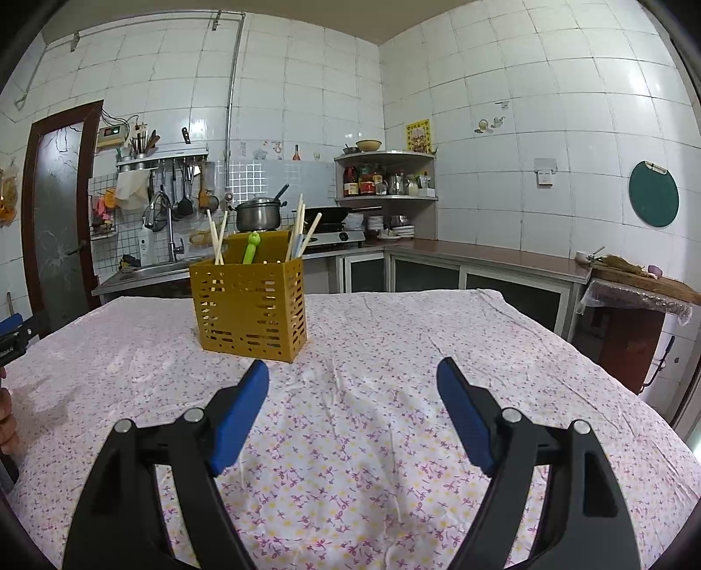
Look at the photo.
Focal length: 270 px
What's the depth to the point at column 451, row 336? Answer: 38.9 cm.
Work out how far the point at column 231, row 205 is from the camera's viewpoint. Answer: 149.6 cm.
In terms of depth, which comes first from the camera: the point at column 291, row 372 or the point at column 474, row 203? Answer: The point at column 291, row 372.
